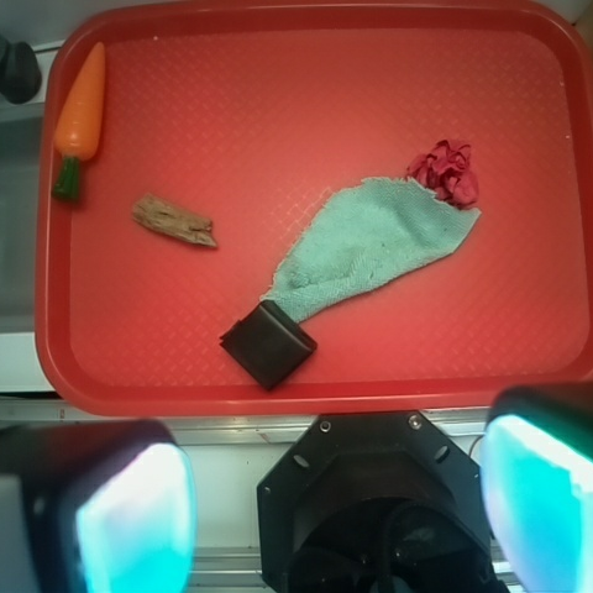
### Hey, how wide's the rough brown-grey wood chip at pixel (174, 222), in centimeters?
Around 2 centimeters.

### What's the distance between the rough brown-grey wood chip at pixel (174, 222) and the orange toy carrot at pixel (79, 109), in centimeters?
Around 11 centimeters.

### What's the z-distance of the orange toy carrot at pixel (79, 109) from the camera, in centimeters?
Around 27 centimeters.

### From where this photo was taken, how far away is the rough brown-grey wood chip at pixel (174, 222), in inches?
Around 11 inches.

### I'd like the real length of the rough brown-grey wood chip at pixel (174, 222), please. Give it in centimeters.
Around 6 centimeters.

